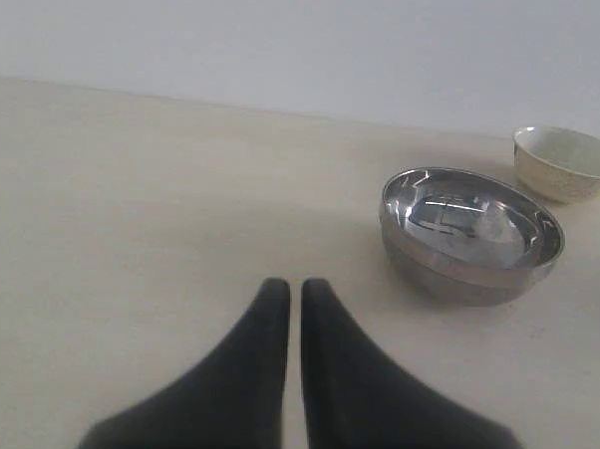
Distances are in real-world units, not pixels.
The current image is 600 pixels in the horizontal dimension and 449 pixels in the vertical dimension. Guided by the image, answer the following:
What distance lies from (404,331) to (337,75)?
0.389m

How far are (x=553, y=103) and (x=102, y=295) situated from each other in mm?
605

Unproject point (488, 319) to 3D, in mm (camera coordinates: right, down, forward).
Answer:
(152, 76, 400)

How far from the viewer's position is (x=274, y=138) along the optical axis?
621 mm

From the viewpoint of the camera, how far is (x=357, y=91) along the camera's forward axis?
65.9cm

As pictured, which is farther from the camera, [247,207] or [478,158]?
[478,158]

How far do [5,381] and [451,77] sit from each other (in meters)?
0.582

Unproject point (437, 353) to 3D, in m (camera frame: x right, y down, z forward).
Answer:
(0.100, 0.094, 0.365)

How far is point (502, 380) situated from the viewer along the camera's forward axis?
0.352 m

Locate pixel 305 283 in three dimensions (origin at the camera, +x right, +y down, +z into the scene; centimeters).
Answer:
(0.1, 1.3, 11.3)

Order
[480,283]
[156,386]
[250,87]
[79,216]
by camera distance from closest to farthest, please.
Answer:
[156,386]
[480,283]
[79,216]
[250,87]

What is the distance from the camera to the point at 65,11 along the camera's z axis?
614 mm

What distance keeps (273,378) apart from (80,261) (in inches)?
14.68

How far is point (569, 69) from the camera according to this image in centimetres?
62.7

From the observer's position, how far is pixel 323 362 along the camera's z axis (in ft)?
0.262

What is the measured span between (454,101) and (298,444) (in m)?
0.514

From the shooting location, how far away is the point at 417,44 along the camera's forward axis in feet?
2.022

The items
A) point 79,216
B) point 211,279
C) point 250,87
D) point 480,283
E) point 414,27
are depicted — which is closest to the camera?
point 480,283

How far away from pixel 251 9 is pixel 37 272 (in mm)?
398

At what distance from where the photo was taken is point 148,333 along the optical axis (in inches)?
13.88

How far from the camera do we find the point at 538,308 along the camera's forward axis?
0.417m

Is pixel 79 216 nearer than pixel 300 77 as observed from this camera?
Yes
